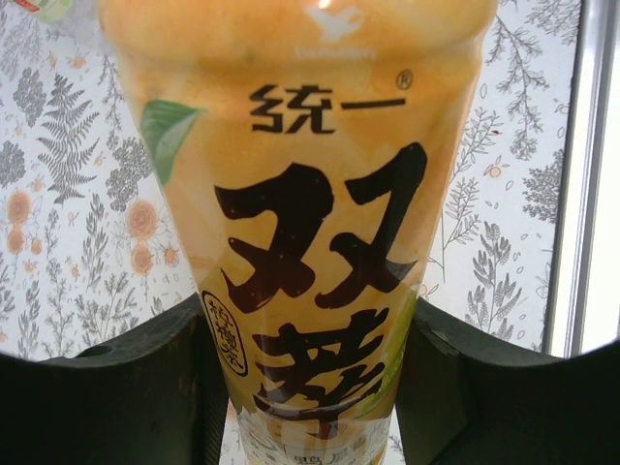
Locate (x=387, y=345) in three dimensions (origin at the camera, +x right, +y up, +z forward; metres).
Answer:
(0.018, -0.025, 0.083)

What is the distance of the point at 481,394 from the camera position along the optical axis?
0.214ft

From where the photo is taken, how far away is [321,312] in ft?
0.223

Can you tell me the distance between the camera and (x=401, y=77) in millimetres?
48

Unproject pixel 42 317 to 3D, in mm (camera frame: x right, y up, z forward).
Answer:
(-315, -100, 447)

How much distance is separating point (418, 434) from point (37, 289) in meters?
0.501

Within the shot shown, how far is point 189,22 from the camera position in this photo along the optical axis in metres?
0.047

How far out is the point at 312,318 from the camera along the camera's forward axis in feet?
0.226

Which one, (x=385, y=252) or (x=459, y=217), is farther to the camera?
(x=459, y=217)

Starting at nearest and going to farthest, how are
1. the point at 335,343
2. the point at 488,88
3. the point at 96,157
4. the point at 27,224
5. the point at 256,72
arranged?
the point at 256,72
the point at 335,343
the point at 488,88
the point at 96,157
the point at 27,224

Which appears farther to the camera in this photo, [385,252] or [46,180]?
[46,180]

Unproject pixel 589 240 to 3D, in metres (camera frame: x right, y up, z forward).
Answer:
(0.203, -0.005, 0.269)

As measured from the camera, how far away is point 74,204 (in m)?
0.436

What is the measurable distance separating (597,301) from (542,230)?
0.200 feet

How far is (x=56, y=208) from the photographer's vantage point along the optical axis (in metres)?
0.445

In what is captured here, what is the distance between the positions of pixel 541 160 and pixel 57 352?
20.76 inches

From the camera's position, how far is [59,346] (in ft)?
1.433

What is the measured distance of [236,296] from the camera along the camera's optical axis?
7.0 centimetres

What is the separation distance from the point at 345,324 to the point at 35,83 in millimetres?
559

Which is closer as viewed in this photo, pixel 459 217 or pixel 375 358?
pixel 375 358

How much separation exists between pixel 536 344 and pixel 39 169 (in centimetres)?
55.1

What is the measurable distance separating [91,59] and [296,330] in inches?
19.32

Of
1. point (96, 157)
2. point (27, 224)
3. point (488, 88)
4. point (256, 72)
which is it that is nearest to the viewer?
point (256, 72)
